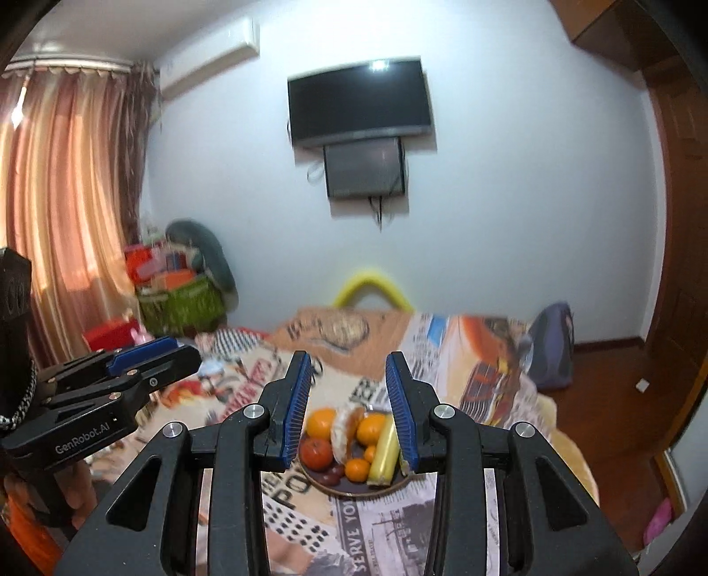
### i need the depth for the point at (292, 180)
1.421 metres or so.

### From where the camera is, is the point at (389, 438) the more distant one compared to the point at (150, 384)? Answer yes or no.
Yes.

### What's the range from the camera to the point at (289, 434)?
Its depth is about 0.072 metres.

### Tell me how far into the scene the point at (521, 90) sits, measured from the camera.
0.930 metres, roughly.

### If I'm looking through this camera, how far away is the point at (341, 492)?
0.299 metres or so.

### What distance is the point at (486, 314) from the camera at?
The point at (486, 314) sits about 1.401 metres away.

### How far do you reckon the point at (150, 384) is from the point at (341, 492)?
Around 0.301 metres.

